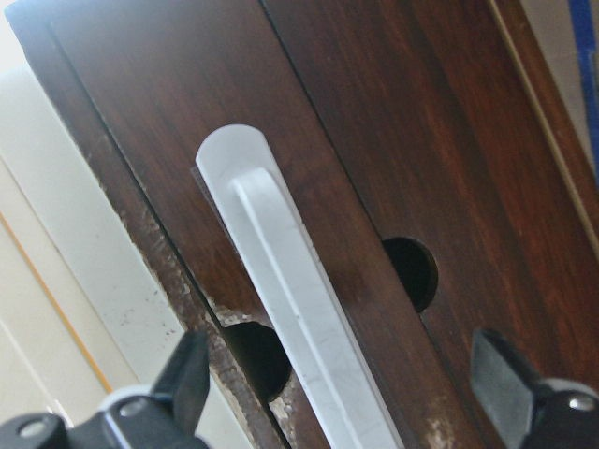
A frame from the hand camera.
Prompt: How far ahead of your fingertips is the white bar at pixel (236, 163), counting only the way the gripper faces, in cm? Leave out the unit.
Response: 2.4

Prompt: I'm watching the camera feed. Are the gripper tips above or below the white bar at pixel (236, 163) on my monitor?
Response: below

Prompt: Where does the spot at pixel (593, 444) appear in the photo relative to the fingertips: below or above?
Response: below

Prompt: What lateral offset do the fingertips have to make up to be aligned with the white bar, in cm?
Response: left by 4.0

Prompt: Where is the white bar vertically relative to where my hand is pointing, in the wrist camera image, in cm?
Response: up by 5.8

